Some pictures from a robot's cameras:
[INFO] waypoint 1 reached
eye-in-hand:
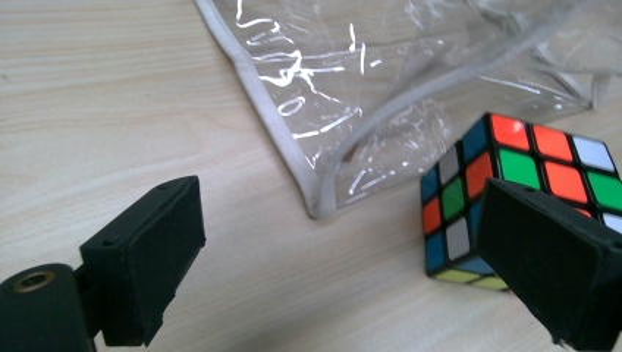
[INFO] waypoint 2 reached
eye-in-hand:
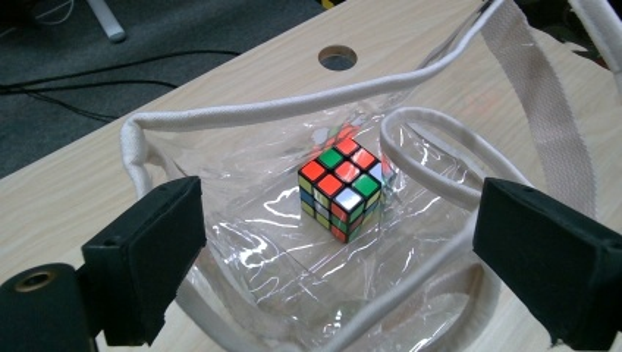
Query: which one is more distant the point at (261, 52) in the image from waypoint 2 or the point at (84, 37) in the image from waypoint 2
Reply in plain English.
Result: I'd go with the point at (84, 37) in the image from waypoint 2.
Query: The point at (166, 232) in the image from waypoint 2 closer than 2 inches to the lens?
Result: No.
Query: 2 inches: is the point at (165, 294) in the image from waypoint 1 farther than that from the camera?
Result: Yes.
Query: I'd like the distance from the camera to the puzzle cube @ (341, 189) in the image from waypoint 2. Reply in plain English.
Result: Close to 10 inches.
